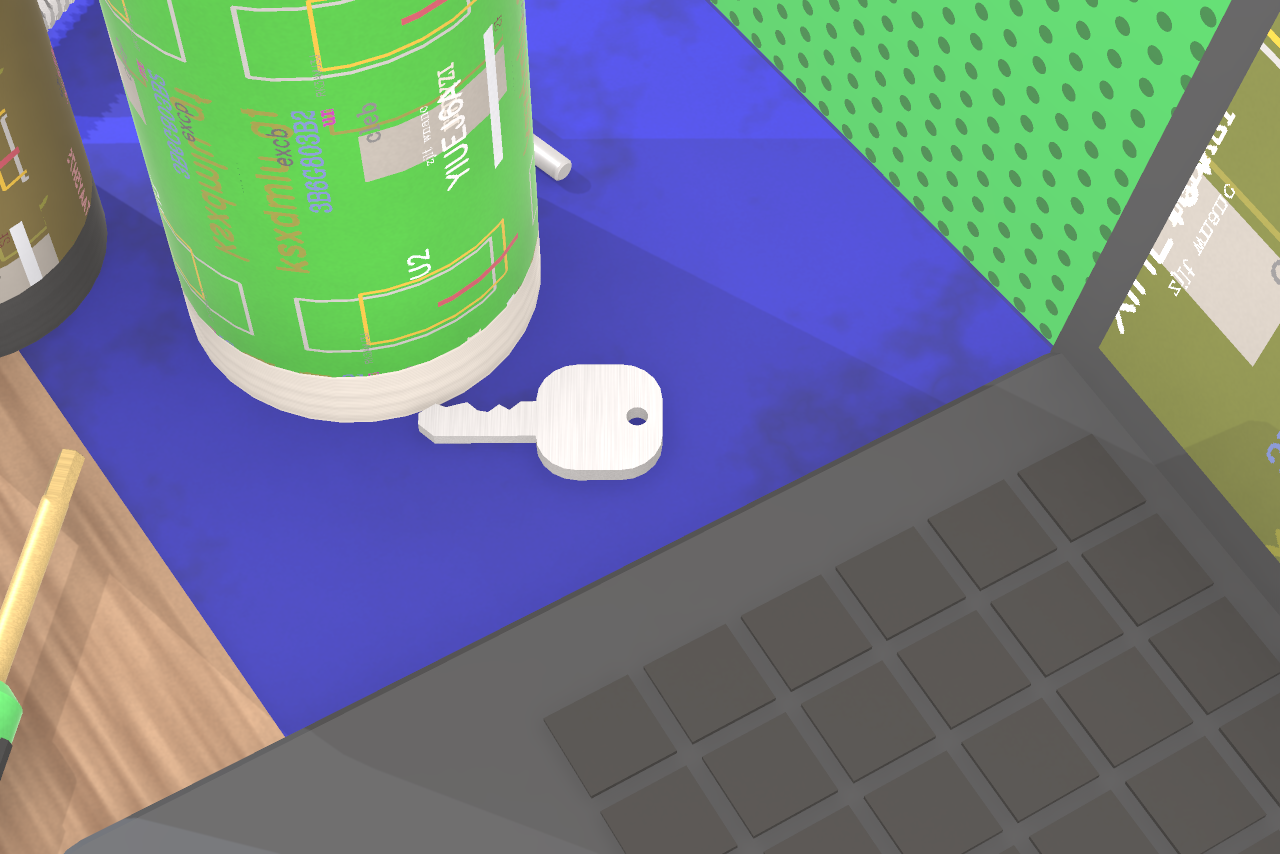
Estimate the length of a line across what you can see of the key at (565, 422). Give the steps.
Actual span ≈ 4.5 cm
Edge pixels: (418, 422), (662, 422)
Span in pixels = 662 - 418 = 244 px
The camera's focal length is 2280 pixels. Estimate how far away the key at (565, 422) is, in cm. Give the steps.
Distance = focal length × actual span / span in pixels = 2280 × 4.5 / 244 = 42.0 cm
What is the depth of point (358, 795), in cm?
36.8
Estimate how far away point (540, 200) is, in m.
0.452
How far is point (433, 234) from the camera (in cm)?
38.5
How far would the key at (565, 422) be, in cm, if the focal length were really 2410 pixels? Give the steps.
Distance = focal length × actual span / span in pixels = 2410 × 4.5 / 244 = 44.4 cm
